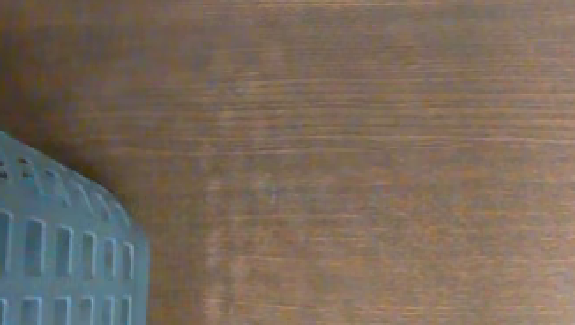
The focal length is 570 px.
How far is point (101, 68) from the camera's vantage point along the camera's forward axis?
464 millimetres

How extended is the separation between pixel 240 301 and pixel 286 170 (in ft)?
0.307

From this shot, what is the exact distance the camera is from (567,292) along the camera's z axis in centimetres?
33.5

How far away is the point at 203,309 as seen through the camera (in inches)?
15.67

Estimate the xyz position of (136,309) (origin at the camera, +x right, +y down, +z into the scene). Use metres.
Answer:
(-0.097, 0.096, 0.390)

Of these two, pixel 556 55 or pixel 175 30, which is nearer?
pixel 556 55

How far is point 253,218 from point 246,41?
0.434 ft

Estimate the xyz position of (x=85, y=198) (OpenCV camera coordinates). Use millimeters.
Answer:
(-109, 20, 333)

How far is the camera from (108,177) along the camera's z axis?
0.441 meters

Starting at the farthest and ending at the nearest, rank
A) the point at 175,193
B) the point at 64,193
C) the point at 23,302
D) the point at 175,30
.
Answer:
1. the point at 175,30
2. the point at 175,193
3. the point at 64,193
4. the point at 23,302

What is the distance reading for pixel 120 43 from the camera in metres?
0.465

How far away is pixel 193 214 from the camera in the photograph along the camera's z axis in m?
0.416

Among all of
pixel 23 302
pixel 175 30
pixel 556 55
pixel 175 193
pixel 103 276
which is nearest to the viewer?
pixel 23 302

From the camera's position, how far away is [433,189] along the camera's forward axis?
14.70 inches

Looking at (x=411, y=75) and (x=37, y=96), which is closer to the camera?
(x=411, y=75)

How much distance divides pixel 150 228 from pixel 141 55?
13.3 centimetres

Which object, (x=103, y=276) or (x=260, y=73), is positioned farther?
(x=260, y=73)

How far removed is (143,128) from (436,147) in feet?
0.704

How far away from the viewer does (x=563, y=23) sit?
374 mm

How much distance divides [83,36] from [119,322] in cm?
23.3

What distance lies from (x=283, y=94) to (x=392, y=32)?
90 mm

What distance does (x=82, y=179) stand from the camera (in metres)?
0.350

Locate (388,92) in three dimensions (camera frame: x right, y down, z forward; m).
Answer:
(0.072, -0.049, 0.397)
